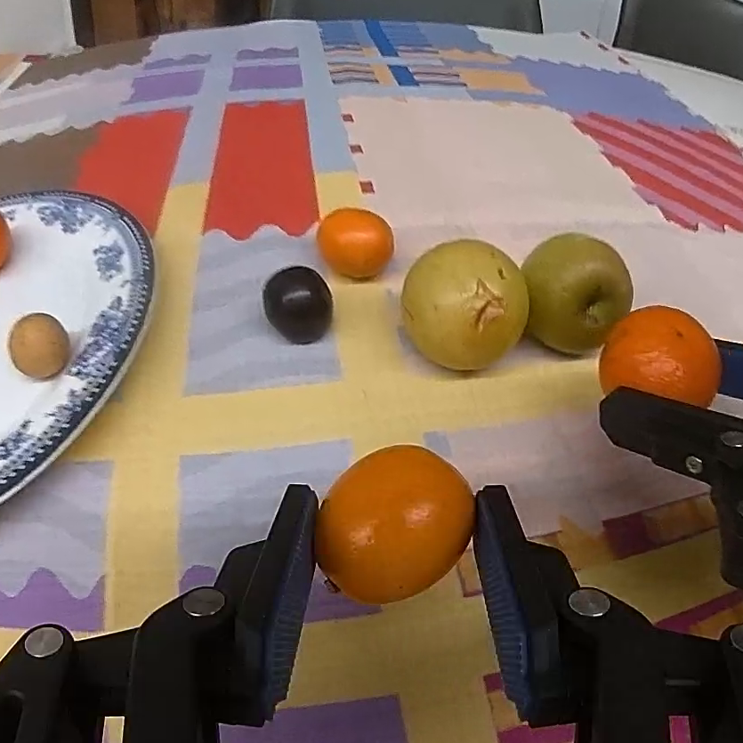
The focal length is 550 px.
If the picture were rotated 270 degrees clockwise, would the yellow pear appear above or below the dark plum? Above
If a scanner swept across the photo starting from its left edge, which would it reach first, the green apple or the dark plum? The dark plum
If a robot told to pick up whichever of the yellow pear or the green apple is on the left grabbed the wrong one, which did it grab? The green apple
